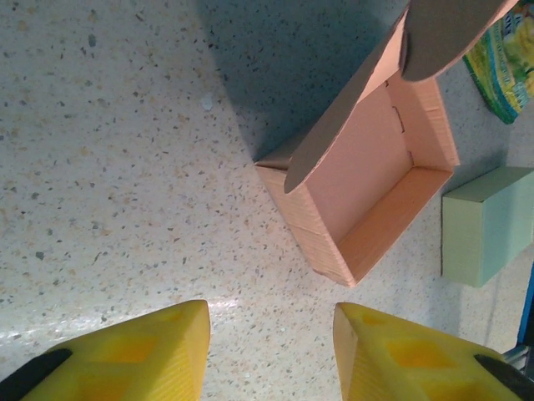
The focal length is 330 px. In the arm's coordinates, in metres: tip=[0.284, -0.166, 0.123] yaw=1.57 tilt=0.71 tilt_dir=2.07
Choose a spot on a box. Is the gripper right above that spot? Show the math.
Box: at (488, 213)
Going straight down, the gripper lands at: (153, 236)
Gap right in the picture ≈ 0.327 m
Gap up in the picture ≈ -0.019 m (as if seen from straight overhead; perspective puts the point's pixel above the landing spot)
Picture right, in the arm's axes = (cos(yaw), sin(yaw)) = (cos(1.57), sin(1.57)) = (0.001, 1.000)
Picture up, in the arm's axes = (-sin(yaw), cos(yaw)) = (-1.000, 0.001)
Move = gap right × picture right + gap up × picture up = 0.327 × (0.001, 1.000) + (-0.019) × (-1.000, 0.001) = (0.019, 0.327) m
Target = tip + move = (0.284, -0.166) + (0.019, 0.327) = (0.303, 0.161) m
Length of the move = √(0.019² + 0.327²) = 0.328 m
Lined up (within 0.02 m)? 0.328 ≥ 0.02, so no
